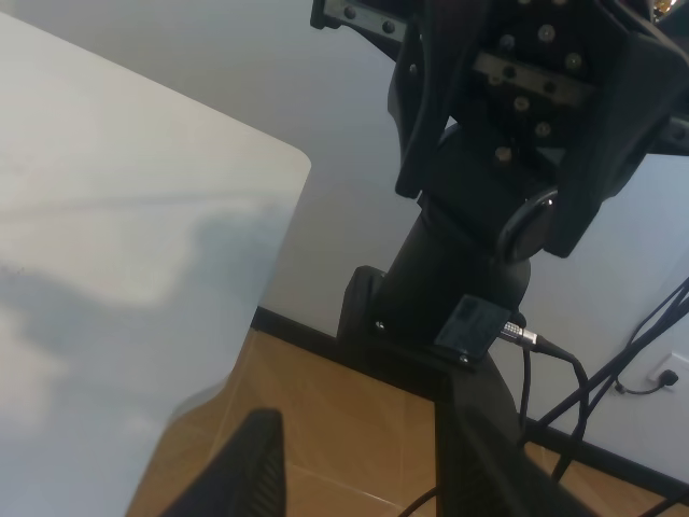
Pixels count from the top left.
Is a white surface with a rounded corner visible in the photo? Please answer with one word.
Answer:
Yes
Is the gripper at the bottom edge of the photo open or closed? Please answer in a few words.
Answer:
The gripper is open.
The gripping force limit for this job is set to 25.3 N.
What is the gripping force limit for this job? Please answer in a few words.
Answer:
25.3 N
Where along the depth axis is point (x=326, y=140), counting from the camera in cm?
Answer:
Approx. 117.4 centimeters
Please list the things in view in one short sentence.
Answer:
The photo shows a white tabletop, a black robot arm, black cables, a wall with a dark baseboard, a brown floor and two blurry dark gripper fingers.
